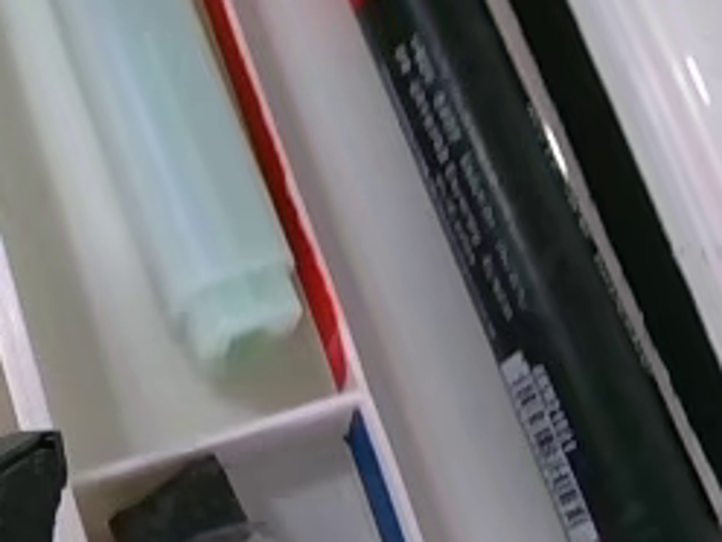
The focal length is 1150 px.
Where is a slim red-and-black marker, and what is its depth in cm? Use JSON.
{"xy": [647, 534], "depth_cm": 13.4}
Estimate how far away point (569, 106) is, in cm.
15.4
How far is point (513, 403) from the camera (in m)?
0.146
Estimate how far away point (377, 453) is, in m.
0.137
